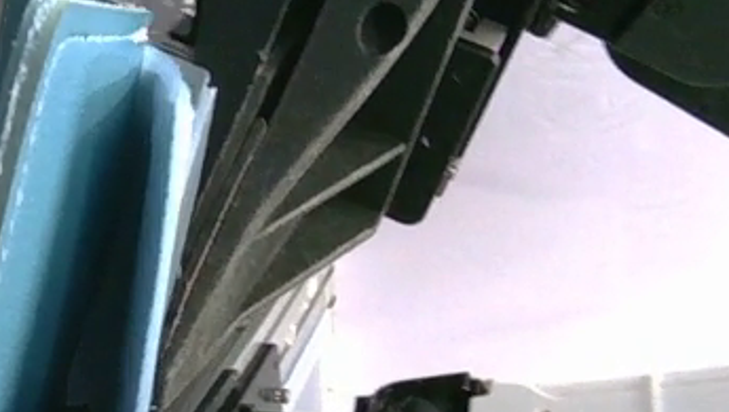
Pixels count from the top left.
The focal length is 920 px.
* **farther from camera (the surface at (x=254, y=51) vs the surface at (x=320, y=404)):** The surface at (x=320, y=404).
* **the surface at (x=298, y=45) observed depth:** 17.9 cm.
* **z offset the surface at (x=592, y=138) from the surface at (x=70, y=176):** 61.8 cm.
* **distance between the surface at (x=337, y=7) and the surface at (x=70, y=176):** 7.9 cm.
